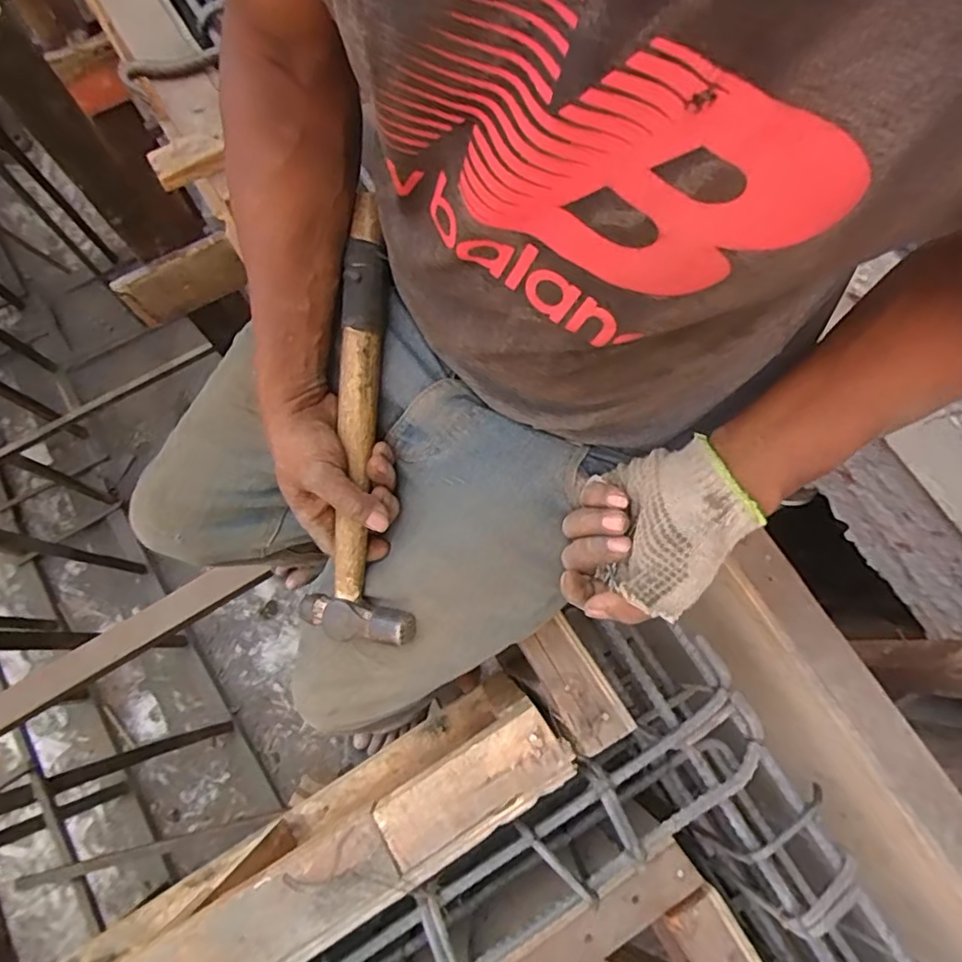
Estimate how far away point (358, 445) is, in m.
0.434
